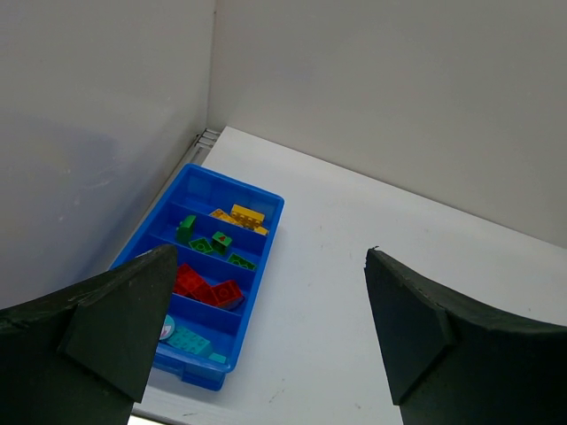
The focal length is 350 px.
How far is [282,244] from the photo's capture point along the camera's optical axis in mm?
691

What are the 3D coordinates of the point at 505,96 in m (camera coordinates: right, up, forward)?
(0.498, 0.267, 0.772)

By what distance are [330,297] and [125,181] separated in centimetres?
40.5

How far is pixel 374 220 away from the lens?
834 mm

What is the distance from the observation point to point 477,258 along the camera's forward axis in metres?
0.849

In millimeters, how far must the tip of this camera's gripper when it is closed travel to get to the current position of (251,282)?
425

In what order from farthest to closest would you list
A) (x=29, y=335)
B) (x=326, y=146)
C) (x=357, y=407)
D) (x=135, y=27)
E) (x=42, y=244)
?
(x=326, y=146)
(x=357, y=407)
(x=135, y=27)
(x=42, y=244)
(x=29, y=335)

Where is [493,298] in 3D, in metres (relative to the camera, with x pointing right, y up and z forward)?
(0.464, -0.184, 0.763)

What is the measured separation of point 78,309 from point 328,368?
521mm

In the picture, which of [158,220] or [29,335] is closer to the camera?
[29,335]

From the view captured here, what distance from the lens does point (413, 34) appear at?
719 millimetres

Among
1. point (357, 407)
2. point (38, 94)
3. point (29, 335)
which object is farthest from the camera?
point (357, 407)

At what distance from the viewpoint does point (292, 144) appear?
0.941 meters

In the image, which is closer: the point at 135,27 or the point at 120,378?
the point at 120,378

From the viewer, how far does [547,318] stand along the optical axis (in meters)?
0.772

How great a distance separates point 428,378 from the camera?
85mm

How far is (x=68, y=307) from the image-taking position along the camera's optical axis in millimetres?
79

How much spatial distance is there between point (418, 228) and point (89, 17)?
2.548ft

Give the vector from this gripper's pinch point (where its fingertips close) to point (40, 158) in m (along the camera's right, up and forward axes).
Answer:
(-0.235, 0.073, 0.191)

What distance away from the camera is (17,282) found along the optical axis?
36.1 cm

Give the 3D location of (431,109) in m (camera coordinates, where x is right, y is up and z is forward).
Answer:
(0.349, 0.252, 0.819)

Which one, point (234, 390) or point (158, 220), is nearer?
point (234, 390)

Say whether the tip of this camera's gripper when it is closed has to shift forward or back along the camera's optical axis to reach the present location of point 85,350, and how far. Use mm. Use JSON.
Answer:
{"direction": "back", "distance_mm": 67}

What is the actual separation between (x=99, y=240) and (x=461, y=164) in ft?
2.782

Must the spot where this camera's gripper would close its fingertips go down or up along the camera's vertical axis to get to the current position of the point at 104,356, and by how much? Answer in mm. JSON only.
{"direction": "down", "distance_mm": 20}

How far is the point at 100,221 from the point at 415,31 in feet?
2.301

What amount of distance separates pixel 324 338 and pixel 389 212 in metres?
0.415
